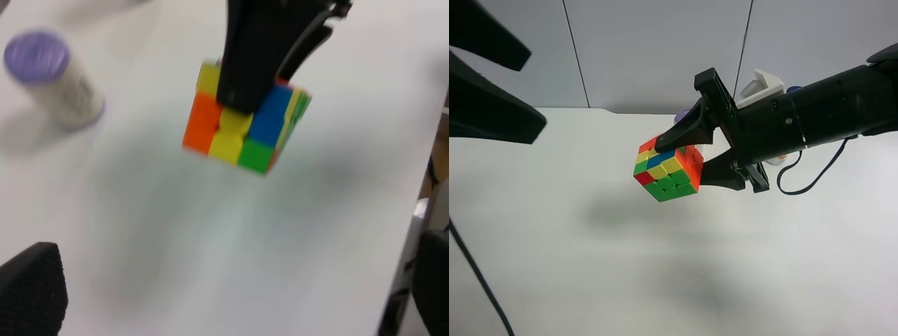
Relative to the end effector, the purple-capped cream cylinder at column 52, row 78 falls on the left.
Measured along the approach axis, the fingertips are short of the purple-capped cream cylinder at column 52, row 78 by 12.2 inches.
